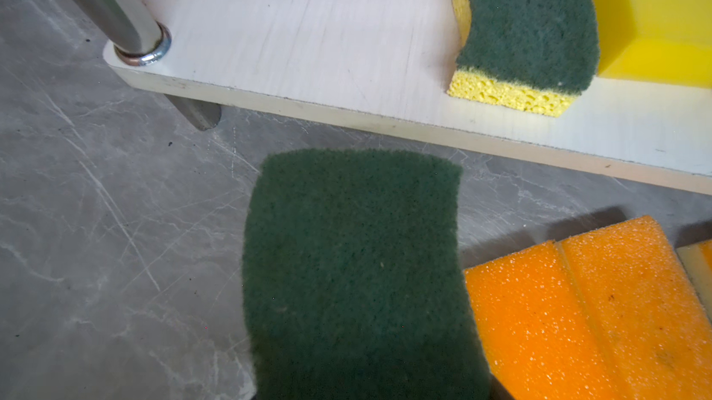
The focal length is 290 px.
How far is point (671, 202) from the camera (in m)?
0.219
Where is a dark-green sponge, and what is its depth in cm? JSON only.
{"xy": [373, 369], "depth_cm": 8.0}
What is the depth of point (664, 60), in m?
0.153
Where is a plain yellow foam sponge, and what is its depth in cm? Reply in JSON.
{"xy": [681, 28], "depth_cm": 14.5}
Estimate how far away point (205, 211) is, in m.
0.209
